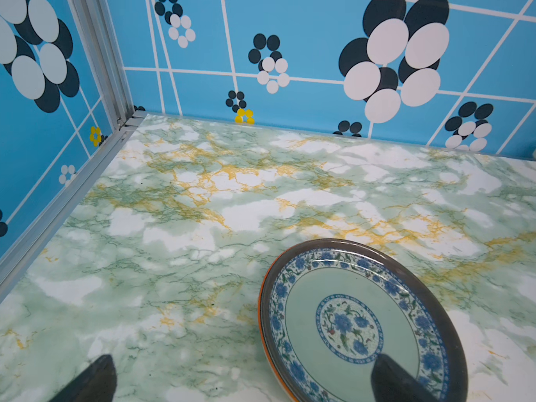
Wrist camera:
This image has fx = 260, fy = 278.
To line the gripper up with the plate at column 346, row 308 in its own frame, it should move 93 mm to the right and 77 mm down.
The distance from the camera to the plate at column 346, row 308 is 226 mm.
